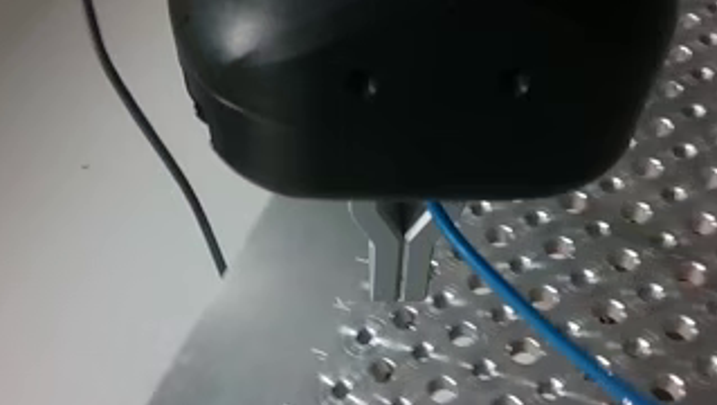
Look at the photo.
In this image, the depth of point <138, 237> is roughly 1185mm.
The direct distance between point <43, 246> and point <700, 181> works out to 1208mm.
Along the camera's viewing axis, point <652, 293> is 214mm out.
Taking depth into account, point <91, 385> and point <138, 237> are 274mm apart.
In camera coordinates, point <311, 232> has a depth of 257mm.
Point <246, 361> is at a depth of 228mm.
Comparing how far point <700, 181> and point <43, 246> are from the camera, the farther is point <43, 246>.
